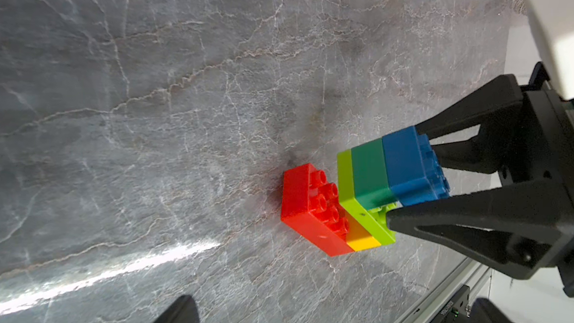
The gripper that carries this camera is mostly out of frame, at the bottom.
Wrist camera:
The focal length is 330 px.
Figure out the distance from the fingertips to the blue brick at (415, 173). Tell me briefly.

Around 3.6 in, I'd say.

